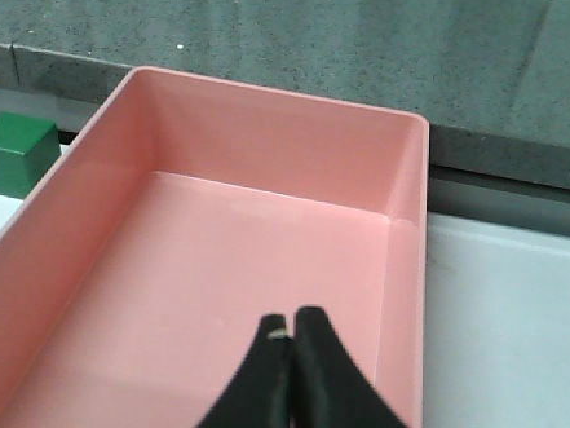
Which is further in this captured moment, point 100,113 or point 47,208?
point 100,113

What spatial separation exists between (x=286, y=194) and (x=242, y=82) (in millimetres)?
105

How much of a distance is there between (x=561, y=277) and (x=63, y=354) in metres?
0.385

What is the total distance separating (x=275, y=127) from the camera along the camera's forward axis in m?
0.514

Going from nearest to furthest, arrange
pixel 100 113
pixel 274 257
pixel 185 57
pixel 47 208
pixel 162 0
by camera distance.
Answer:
pixel 47 208
pixel 100 113
pixel 274 257
pixel 185 57
pixel 162 0

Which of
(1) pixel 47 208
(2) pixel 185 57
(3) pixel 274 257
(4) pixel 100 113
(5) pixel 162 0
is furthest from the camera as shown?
(5) pixel 162 0

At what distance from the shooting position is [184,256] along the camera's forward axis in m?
0.489

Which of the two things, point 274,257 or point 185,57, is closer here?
point 274,257

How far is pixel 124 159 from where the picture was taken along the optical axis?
501mm

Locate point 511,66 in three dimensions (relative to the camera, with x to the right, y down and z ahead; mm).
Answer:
(213, -139, 594)

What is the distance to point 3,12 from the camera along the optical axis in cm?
56.5

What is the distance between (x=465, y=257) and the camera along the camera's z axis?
1.740ft

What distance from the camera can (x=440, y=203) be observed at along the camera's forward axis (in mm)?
565

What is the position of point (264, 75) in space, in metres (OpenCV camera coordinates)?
(-0.018, -0.117, 0.534)

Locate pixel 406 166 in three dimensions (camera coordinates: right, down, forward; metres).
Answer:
(0.097, -0.038, 0.505)

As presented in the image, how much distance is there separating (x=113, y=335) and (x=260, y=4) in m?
0.375

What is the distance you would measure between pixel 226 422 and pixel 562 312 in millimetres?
473

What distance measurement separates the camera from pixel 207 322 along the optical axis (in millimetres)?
445

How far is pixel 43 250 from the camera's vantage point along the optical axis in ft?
1.312

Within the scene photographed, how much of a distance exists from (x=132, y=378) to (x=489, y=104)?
1.167 feet

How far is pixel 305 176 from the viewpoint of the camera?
54.1 centimetres

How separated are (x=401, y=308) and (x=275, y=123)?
190 mm

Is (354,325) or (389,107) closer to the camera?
(354,325)
